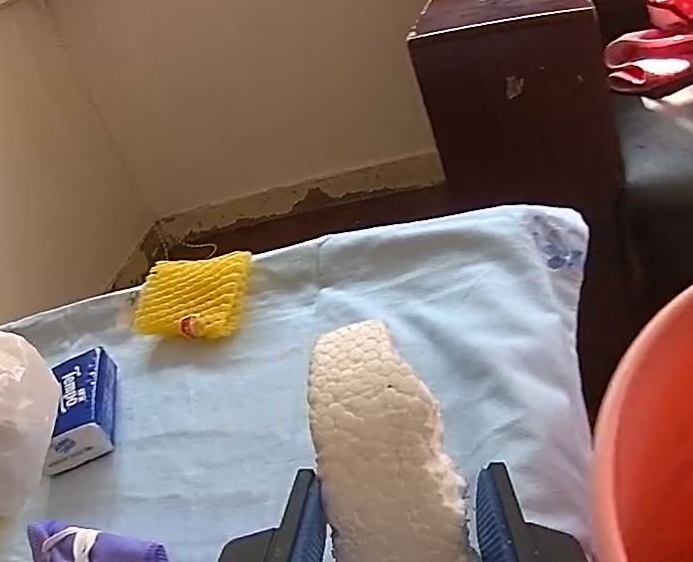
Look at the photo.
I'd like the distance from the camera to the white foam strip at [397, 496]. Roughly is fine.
about 11 cm
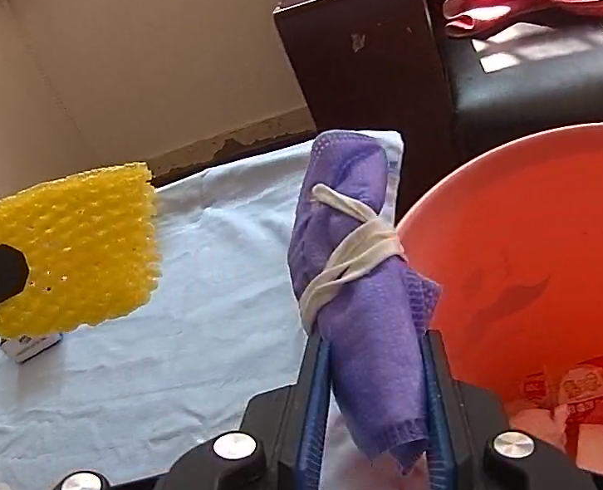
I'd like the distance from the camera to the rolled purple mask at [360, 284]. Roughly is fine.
about 12 cm
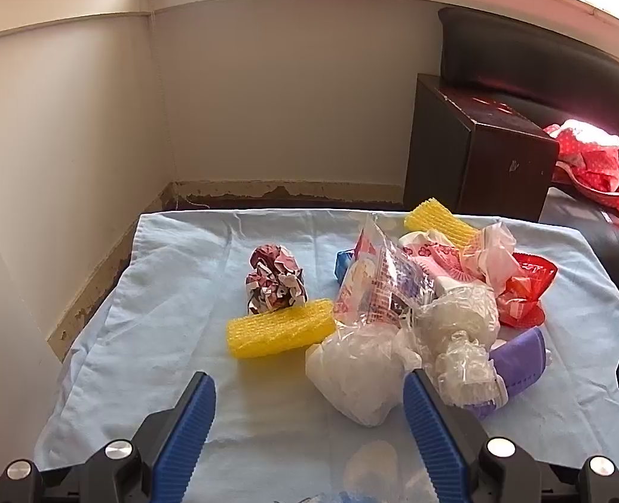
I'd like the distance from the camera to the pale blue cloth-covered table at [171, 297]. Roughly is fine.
about 30 cm
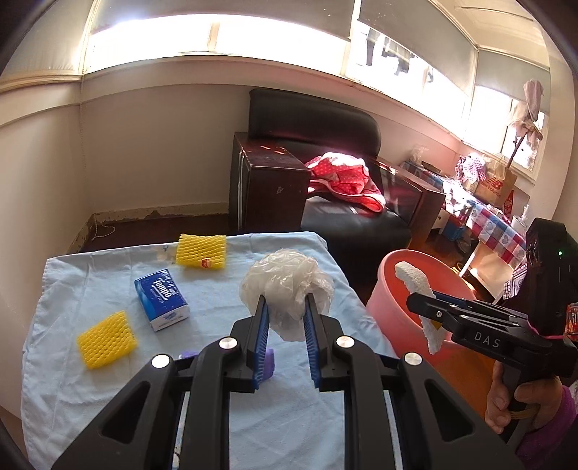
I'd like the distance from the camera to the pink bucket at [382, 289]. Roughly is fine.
about 30 cm
